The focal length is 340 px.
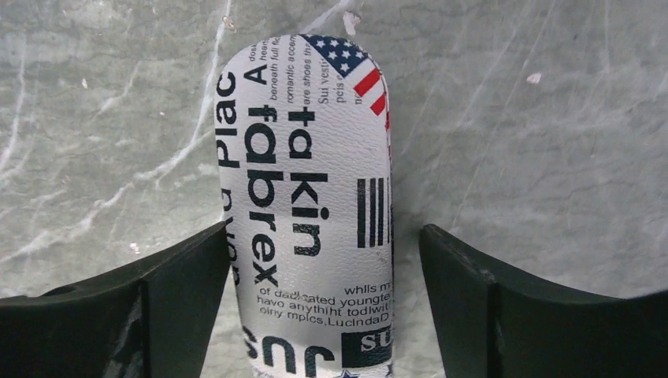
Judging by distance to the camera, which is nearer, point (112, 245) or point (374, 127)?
point (374, 127)

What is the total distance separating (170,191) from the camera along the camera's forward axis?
0.154 meters

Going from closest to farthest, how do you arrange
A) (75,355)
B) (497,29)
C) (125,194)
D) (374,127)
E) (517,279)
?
(75,355) < (517,279) < (374,127) < (497,29) < (125,194)

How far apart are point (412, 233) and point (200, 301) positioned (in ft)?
0.297

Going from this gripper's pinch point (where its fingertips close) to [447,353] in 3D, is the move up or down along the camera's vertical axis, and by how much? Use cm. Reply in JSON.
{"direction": "down", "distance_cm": 3.6}

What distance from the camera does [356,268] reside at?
0.379ft

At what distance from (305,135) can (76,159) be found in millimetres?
117

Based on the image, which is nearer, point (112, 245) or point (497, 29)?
point (497, 29)

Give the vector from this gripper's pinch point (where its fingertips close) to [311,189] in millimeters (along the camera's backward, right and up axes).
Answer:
(39, -3, 18)

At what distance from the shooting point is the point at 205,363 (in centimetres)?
17.5

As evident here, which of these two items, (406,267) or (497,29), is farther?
(406,267)

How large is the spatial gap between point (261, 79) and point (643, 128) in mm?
153

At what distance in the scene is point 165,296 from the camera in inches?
3.63

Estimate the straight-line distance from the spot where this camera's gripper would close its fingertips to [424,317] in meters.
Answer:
0.066

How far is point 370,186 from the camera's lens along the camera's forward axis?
0.111 meters

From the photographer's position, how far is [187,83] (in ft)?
0.467

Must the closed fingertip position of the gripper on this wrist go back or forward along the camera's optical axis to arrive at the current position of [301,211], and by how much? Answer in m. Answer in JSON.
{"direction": "back", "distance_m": 0.037}

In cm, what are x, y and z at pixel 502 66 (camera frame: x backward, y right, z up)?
(-13.6, 6.5, 4.8)

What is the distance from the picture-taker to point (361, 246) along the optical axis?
0.114 m

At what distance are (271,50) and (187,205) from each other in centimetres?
8.5

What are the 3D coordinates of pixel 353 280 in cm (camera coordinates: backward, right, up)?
(-11.6, 0.4, -3.2)

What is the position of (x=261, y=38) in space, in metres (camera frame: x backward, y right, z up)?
(-0.137, -0.032, 0.060)

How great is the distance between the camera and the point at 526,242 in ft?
0.501

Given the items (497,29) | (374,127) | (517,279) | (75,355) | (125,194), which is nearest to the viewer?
(75,355)

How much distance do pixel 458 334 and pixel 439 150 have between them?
7.4 centimetres

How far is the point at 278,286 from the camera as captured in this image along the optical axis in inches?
4.76
